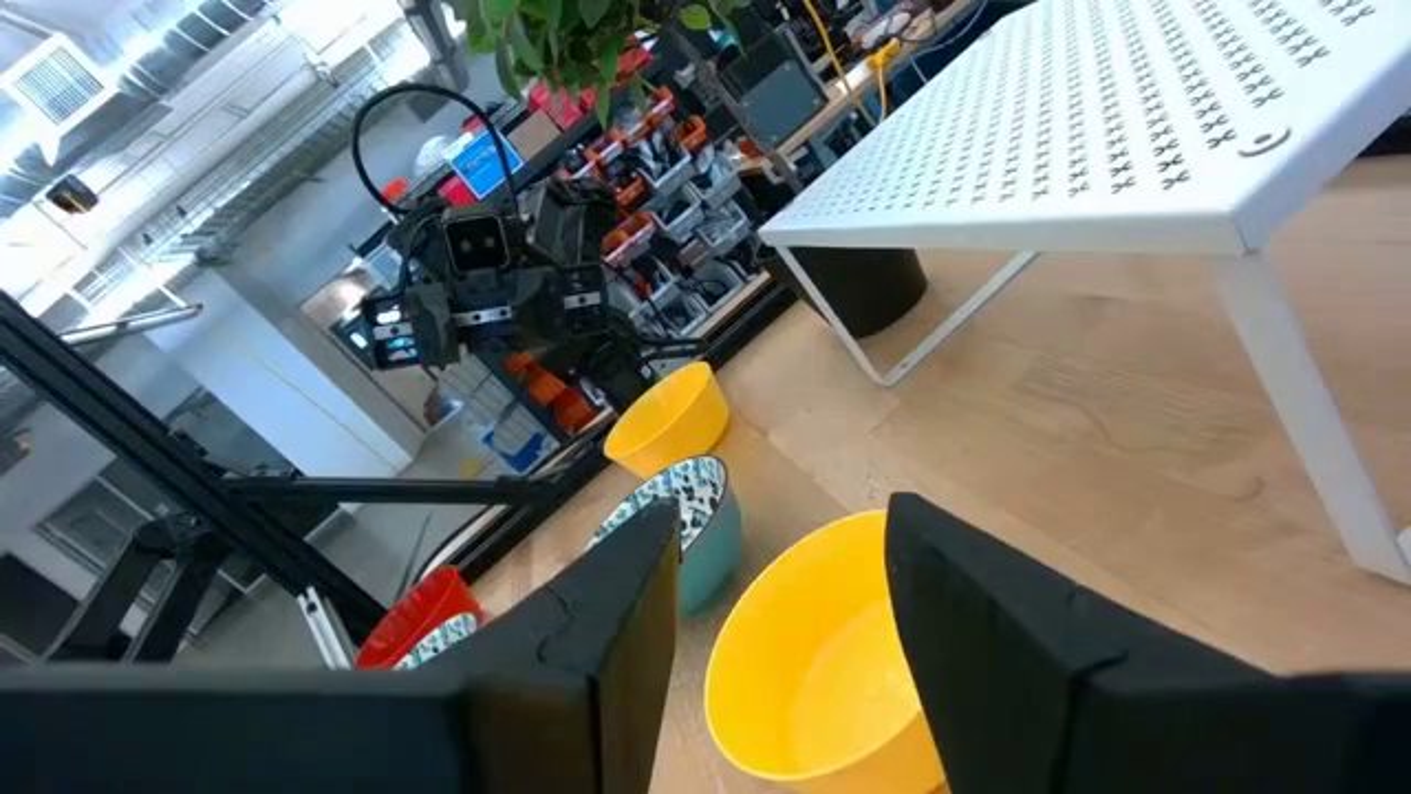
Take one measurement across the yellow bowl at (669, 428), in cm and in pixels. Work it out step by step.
Physical span ≈ 11.6 cm
Edge pixels: (607, 453), (722, 396)
Apparent span = √((722 − 607)² + (453 − 396)²) = 128 px
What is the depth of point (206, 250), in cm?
442.9
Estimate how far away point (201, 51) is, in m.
3.351
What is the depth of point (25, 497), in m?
3.837
